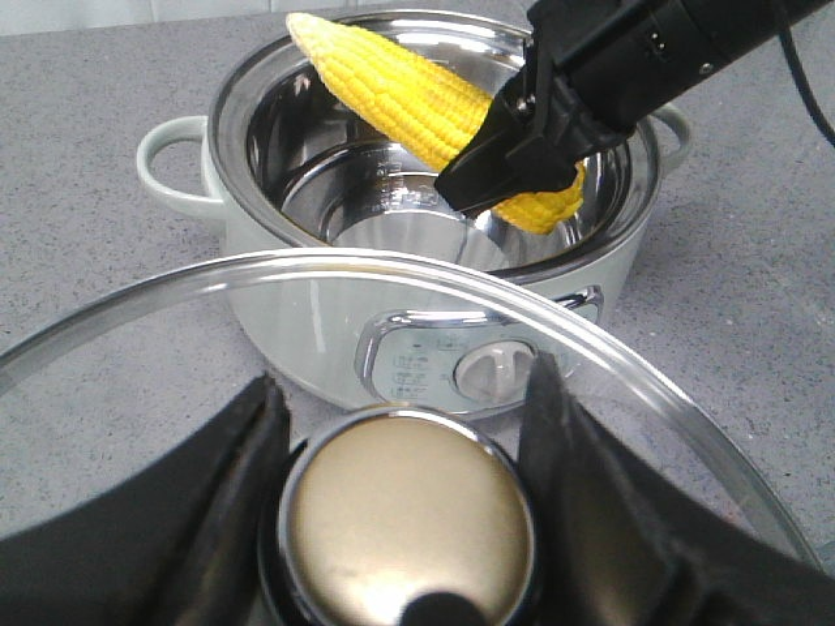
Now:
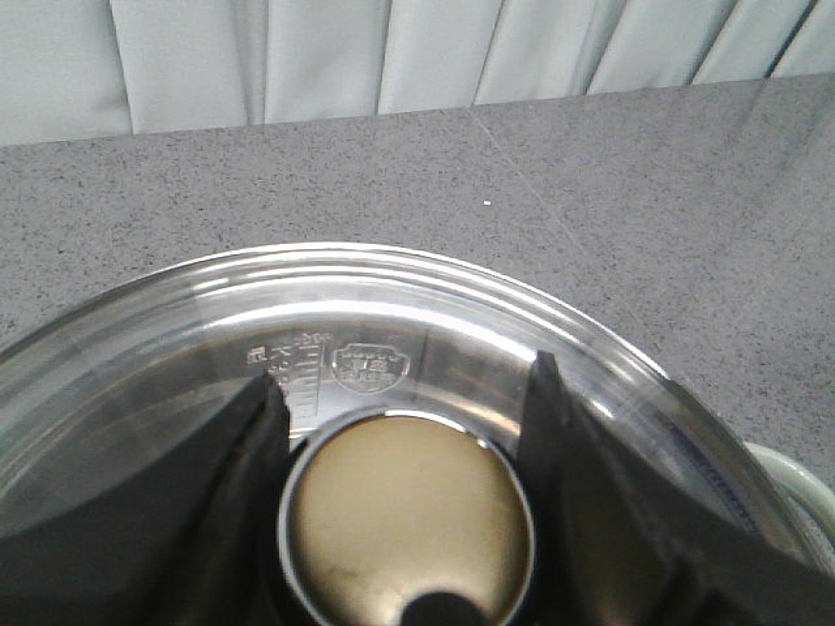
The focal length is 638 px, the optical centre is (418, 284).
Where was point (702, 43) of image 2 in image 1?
out of view
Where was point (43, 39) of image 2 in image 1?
out of view
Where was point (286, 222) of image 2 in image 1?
hidden
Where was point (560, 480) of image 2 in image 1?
on the gripper
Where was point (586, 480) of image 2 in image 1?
on the gripper
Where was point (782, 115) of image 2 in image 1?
out of view
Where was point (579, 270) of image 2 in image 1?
hidden
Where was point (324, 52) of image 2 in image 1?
out of view
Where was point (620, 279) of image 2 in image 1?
hidden
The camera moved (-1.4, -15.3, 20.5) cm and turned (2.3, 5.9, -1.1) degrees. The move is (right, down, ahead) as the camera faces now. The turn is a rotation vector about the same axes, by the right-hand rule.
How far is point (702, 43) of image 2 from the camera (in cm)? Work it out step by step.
Match in image 1: out of view, so can't triangulate
Depth by eye ~ 63.6 cm
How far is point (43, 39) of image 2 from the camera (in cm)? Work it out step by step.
Match in image 1: out of view, so can't triangulate
Depth by eye ~ 39.3 cm
